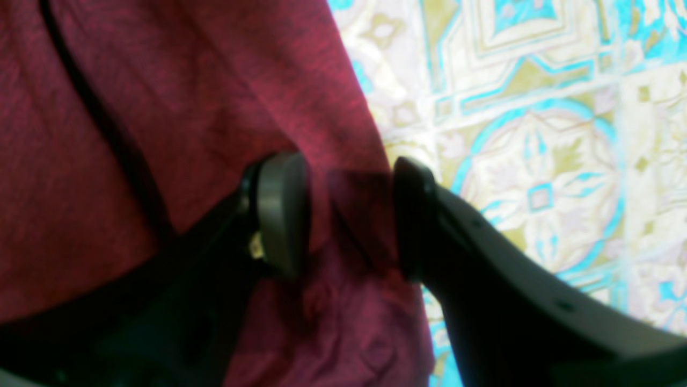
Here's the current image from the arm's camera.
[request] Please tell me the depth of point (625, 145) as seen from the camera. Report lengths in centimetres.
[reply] about 13.6 centimetres
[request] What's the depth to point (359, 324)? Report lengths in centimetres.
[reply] about 13.2 centimetres
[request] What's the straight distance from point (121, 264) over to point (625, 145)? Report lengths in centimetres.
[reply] about 23.0 centimetres
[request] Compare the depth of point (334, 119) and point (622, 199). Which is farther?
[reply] point (622, 199)
